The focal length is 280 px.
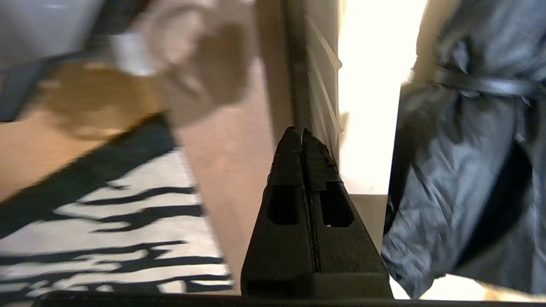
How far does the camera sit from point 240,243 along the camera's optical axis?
0.733 metres

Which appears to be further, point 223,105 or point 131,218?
point 131,218

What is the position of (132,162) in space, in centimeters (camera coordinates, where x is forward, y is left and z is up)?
(59.2, 30.8, -1.4)

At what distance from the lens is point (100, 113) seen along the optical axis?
0.533 meters

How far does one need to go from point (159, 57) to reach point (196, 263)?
55.8cm

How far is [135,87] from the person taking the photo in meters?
0.505

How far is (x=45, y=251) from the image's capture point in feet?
2.524

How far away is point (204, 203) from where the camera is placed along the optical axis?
656 millimetres

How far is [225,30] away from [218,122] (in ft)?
0.554

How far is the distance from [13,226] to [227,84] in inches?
27.95

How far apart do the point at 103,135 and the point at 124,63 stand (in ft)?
0.548

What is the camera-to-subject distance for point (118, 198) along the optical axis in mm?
649

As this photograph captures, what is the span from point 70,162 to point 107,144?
0.357 feet

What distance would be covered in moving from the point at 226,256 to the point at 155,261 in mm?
203

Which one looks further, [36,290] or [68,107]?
[36,290]

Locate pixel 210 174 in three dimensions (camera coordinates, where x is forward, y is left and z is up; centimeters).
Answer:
(61.1, 14.4, -4.1)

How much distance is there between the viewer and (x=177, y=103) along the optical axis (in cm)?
52.2

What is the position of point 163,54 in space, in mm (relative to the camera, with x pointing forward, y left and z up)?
(474, 193, 175)

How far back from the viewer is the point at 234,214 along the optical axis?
26.77 inches

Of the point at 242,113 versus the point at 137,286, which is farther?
the point at 137,286

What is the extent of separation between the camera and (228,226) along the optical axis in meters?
0.702
